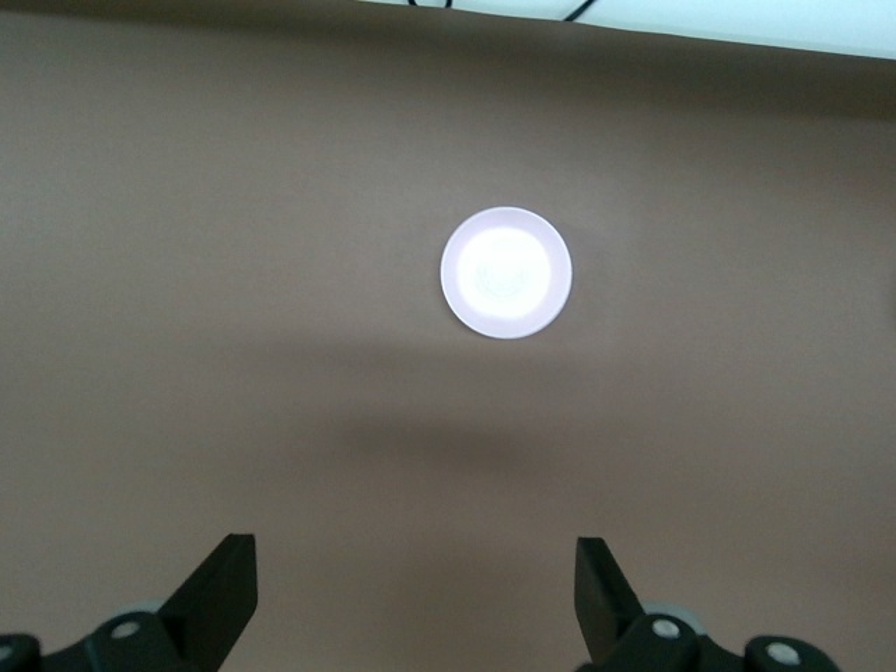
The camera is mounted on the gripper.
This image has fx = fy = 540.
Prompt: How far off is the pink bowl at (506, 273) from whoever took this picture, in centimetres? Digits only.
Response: 53.5

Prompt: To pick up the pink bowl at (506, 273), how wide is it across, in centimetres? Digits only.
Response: 12.8

